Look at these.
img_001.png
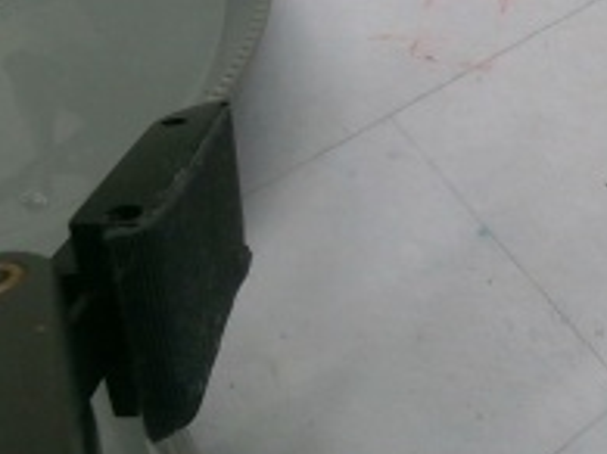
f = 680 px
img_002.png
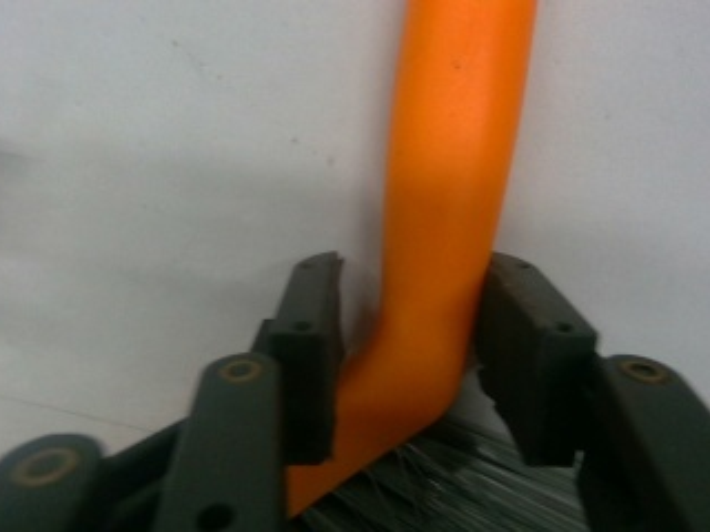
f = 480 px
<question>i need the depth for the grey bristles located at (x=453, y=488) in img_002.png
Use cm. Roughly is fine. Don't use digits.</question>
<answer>ten centimetres</answer>
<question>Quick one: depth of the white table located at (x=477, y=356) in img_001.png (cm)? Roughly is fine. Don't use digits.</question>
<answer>fifteen centimetres</answer>
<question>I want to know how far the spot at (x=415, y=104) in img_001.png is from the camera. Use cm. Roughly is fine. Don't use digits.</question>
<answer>eighteen centimetres</answer>
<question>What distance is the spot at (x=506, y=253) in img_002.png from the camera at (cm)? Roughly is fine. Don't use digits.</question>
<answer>ten centimetres</answer>
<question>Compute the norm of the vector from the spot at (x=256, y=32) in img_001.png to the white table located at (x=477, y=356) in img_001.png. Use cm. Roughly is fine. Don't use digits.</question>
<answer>nine centimetres</answer>
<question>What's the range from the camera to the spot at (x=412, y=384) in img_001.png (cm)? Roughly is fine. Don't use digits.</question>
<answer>fifteen centimetres</answer>
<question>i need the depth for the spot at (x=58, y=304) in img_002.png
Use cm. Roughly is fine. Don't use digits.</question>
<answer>eleven centimetres</answer>
